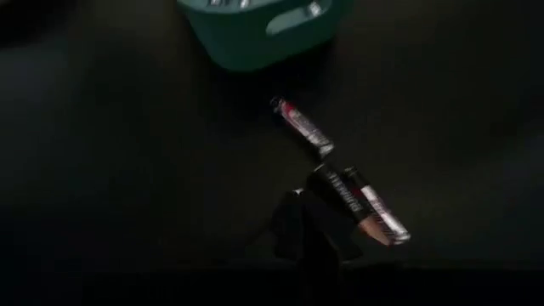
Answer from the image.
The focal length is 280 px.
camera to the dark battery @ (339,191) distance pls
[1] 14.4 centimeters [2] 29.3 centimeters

[1]

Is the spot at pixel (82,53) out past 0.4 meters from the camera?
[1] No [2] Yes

[1]

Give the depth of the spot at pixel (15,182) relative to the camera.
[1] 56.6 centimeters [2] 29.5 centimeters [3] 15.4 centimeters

[3]

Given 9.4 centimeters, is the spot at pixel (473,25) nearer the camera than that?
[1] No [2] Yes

[1]

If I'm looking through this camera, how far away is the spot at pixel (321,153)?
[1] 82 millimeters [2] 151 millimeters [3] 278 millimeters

[2]

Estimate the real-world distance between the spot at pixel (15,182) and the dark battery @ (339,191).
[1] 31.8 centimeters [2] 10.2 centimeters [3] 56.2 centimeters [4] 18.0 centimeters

[4]

